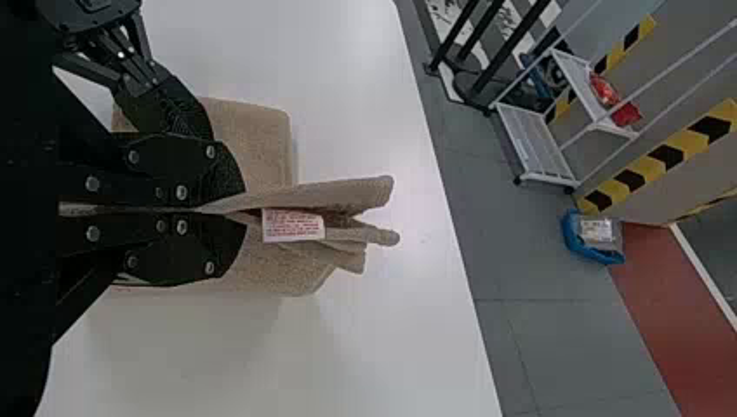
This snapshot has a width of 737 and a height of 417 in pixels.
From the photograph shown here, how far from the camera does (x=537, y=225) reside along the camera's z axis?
6.251ft

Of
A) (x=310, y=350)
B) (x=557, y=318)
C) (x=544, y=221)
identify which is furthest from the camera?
(x=544, y=221)

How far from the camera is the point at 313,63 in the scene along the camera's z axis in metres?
0.555

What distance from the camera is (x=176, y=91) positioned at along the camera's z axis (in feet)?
1.108

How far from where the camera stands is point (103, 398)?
0.847ft

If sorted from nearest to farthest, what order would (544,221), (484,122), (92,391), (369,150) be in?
(92,391), (369,150), (544,221), (484,122)

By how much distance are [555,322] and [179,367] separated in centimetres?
163.3

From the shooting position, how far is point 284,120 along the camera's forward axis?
42.2 centimetres

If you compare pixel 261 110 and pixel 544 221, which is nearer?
pixel 261 110

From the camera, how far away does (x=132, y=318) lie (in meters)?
0.288

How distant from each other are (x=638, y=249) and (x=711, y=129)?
0.817 m

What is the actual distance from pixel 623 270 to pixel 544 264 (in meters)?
0.588

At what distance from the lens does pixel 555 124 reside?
232.8cm

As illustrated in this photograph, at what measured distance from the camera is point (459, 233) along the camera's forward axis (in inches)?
64.77

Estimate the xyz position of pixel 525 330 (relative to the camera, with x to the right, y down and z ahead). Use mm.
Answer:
(603, 494, 1493)

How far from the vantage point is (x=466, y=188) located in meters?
1.828

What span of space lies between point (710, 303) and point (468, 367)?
102.60 inches

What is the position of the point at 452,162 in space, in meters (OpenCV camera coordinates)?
(0.395, -0.224, 1.900)

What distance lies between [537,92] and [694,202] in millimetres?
1105

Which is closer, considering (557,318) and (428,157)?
(428,157)

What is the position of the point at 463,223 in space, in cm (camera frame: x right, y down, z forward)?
(39.8, 7.3, 168.8)

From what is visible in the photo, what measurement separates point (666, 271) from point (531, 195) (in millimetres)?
968

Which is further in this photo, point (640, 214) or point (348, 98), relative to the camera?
point (640, 214)
